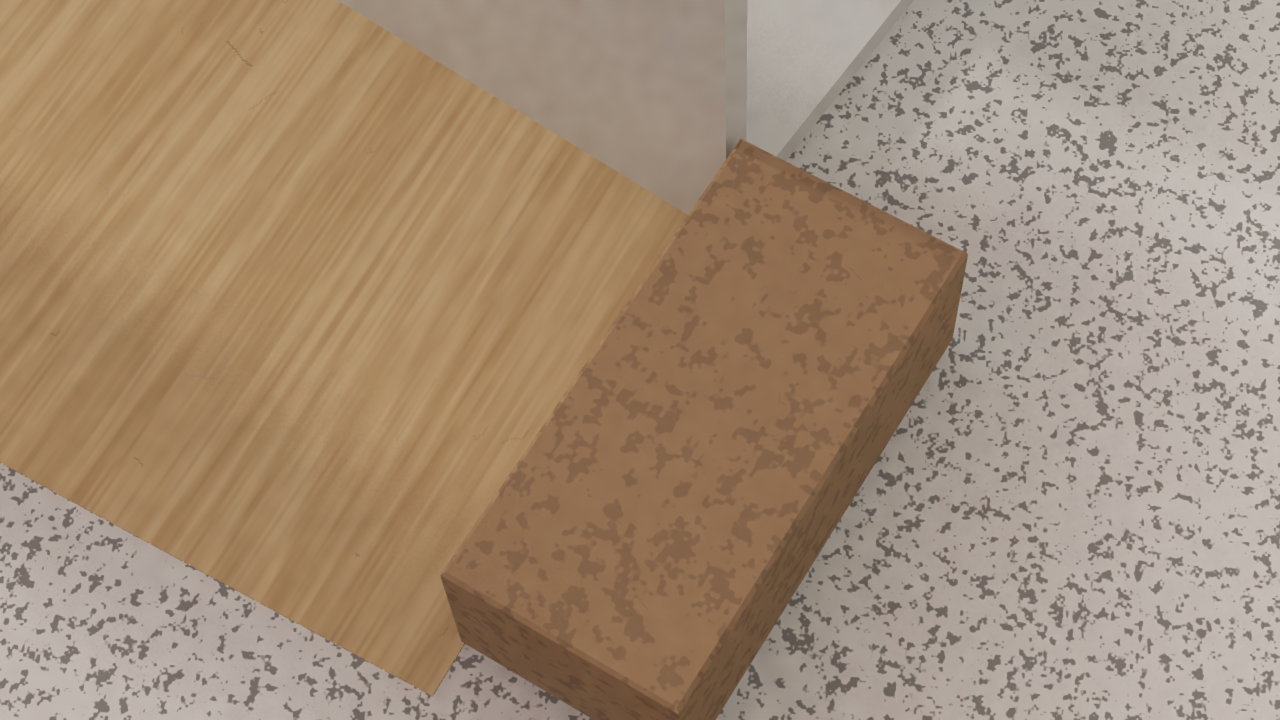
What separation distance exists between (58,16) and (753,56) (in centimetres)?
14.8

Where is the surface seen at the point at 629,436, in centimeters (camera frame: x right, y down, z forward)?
(-0.2, 1.3, 41.4)

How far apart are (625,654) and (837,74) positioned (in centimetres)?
14.2

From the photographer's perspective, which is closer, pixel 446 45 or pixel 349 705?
pixel 349 705

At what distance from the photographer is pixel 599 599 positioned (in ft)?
1.315

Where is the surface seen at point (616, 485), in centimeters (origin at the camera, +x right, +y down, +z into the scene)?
(-0.4, 2.2, 41.0)

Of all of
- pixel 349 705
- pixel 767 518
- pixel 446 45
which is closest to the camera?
pixel 767 518

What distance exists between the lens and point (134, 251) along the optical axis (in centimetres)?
47.5

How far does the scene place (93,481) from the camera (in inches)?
17.86

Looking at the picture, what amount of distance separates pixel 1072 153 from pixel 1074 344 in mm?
43

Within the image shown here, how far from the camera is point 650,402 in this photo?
416 mm

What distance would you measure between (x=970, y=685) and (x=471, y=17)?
0.528 feet

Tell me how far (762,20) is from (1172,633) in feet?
0.491

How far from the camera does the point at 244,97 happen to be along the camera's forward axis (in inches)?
19.30

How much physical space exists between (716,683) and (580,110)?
0.122 meters

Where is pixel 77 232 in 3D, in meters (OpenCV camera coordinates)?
(-0.114, -0.026, 0.478)

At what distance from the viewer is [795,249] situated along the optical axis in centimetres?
42.8

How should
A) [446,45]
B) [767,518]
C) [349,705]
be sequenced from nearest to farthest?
1. [767,518]
2. [349,705]
3. [446,45]

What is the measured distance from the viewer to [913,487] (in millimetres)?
448

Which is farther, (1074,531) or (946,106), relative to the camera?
(946,106)

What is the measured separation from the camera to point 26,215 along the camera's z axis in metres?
0.480

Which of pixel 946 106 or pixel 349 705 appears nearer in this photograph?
pixel 349 705

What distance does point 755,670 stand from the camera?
433 mm
